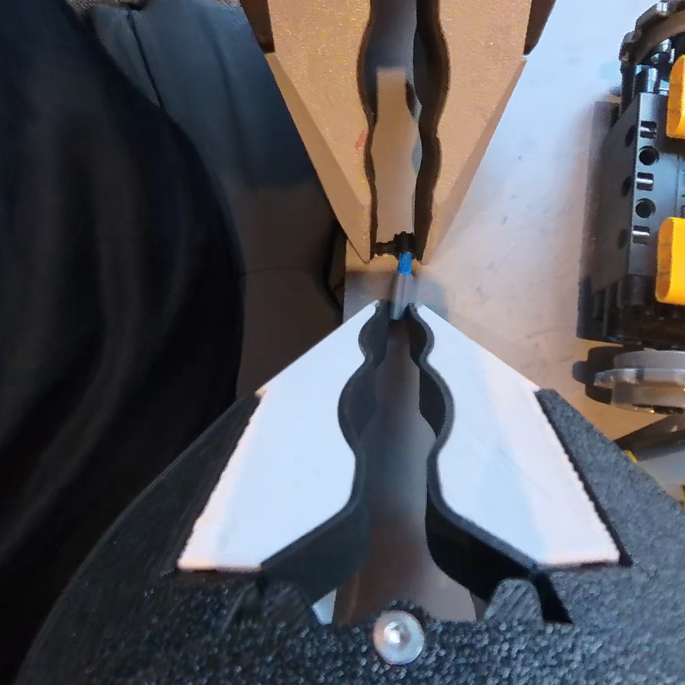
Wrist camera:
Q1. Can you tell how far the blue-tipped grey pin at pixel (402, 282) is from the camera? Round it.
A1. About 15 cm

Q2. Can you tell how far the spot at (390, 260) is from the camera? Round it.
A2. About 16 cm

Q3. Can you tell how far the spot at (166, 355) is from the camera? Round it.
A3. About 22 cm

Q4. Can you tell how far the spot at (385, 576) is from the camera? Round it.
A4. About 14 cm

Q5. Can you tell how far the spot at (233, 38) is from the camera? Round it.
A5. About 31 cm

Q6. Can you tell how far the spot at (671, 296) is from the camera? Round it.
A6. About 11 cm

